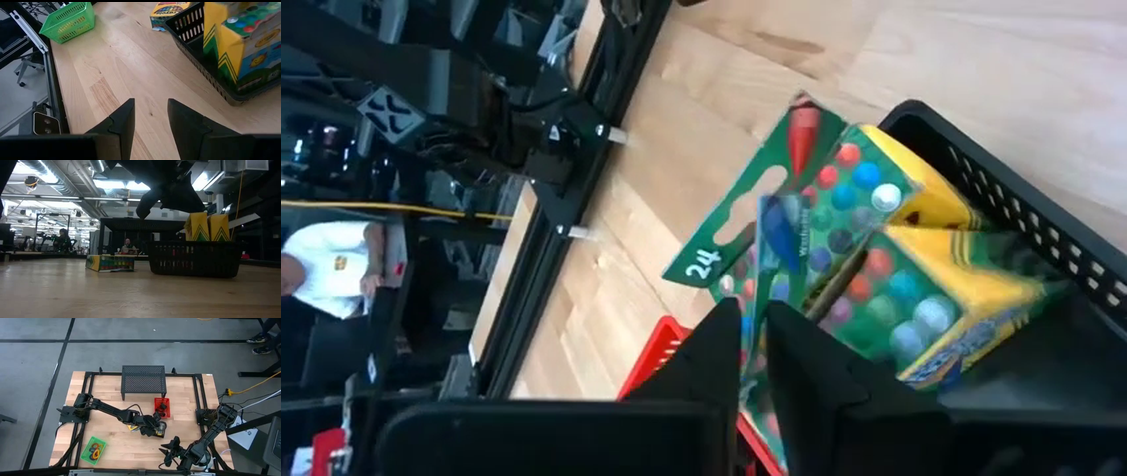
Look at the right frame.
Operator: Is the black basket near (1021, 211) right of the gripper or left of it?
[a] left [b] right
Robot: b
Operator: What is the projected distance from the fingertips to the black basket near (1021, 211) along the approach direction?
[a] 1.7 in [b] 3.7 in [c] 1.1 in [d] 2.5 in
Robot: c
